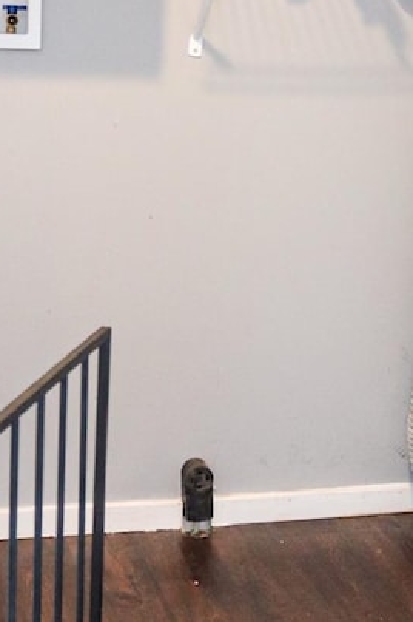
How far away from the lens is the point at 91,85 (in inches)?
111

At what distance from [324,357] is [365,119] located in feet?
1.94

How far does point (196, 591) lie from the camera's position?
2.83 meters

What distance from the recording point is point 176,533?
3.10 m

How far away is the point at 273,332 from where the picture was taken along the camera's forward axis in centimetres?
307

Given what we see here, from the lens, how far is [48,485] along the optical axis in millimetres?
3016

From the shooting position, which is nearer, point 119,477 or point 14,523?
point 14,523

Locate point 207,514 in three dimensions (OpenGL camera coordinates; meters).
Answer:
(0.00, -0.48, -3.05)

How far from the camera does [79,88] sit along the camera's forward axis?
9.22 ft

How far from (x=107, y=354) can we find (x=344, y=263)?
1.52 meters

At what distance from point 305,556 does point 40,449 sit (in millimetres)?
1669

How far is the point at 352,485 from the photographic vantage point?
127 inches

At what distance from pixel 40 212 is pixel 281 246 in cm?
58

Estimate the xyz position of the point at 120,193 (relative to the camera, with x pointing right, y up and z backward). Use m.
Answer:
(-0.20, 0.27, -2.89)

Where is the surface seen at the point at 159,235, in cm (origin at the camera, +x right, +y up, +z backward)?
(-11, 18, -294)

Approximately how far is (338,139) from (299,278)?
13.7 inches

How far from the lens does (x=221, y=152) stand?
2.92 m

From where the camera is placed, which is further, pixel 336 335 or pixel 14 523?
pixel 336 335

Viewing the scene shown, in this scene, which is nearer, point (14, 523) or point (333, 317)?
point (14, 523)

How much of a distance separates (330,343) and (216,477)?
427 mm

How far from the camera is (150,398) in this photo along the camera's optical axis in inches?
119
